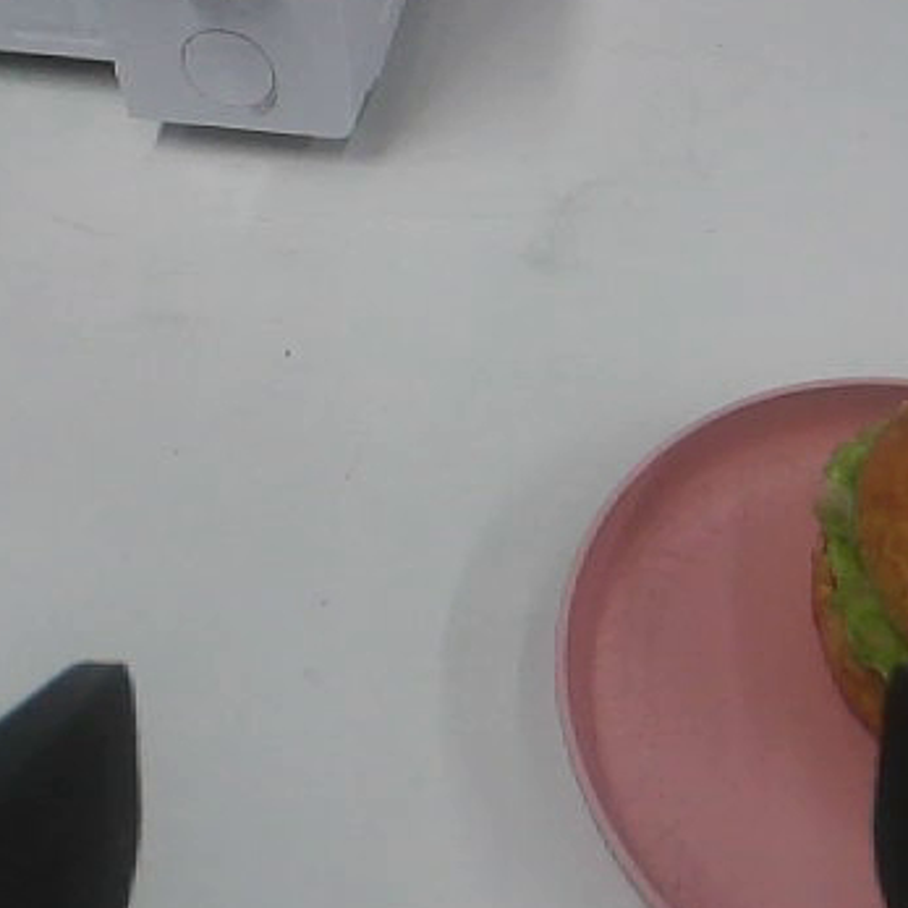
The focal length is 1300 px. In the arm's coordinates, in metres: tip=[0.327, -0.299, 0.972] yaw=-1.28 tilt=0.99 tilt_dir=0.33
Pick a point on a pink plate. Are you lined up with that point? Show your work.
Pink plate: at (699, 699)
Going straight down, the gripper lands: below the image
Offset right in the image ≈ 0.047 m
Offset up in the image ≈ 0.104 m
Image right, in the arm's axes = (cos(yaw), sin(yaw)) = (cos(-1.28), sin(-1.28)) = (0.287, -0.958)
Image up, in the arm's axes = (-sin(yaw), cos(yaw)) = (0.958, 0.287)
Move = offset right * image right + offset up * image up = 0.047 * (0.287, -0.958) + 0.104 * (0.958, 0.287) = (0.113, -0.015) m
New position = tip + move = (0.327, -0.299) + (0.113, -0.015) = (0.440, -0.314) m
Distance to move = sqrt(0.113^2 + (-0.015)^2) = 0.114 m
Lined up (within 0.02 m)? 0.114 >= 0.02, so no
